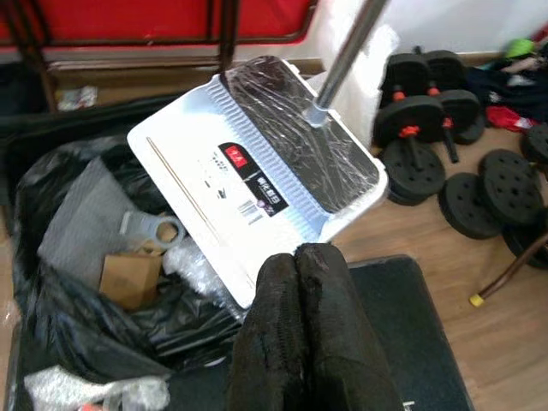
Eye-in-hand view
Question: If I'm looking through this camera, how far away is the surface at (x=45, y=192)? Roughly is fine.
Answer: Approximately 21 in.

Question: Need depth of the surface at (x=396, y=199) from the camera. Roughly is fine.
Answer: I'd say 39 in.

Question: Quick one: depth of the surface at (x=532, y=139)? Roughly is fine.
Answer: 47 in or so.

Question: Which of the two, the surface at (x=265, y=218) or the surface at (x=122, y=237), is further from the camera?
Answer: I think the surface at (x=122, y=237).

